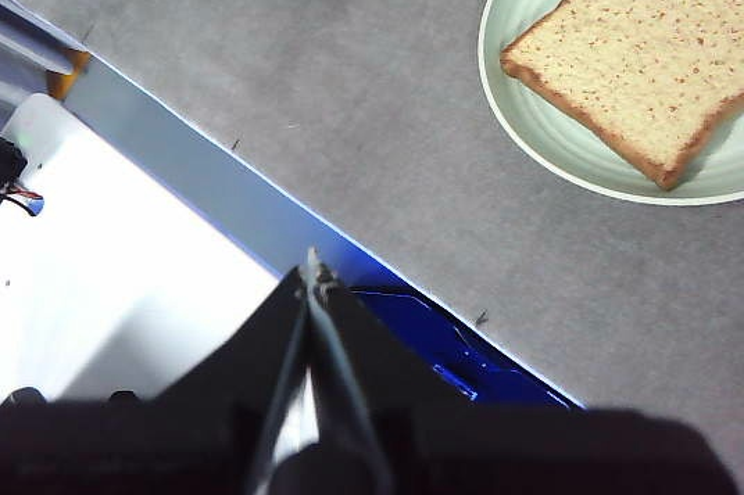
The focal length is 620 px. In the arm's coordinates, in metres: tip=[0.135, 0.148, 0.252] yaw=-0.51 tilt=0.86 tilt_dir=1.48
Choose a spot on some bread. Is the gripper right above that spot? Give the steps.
Bread: at (637, 53)
Going straight down, the gripper lands at: (502, 370)
Gap right in the image ≈ 0.092 m
Gap up in the image ≈ 0.155 m
Image right, in the arm's axes = (cos(yaw), sin(yaw)) = (cos(-0.51), sin(-0.51)) = (0.873, -0.488)
Image up, in the arm's axes = (-sin(yaw), cos(yaw)) = (0.488, 0.873)
Move = gap right × image right + gap up × image up = 0.092 × (0.873, -0.488) + 0.155 × (0.488, 0.873) = (0.156, 0.090) m
Goal = tip + move = (0.135, 0.148) + (0.156, 0.090) = (0.291, 0.238) m
Length of the move = √(0.156² + 0.090²) = 0.180 m
Lined up (within 0.02 m)? 0.180 ≥ 0.02, so no
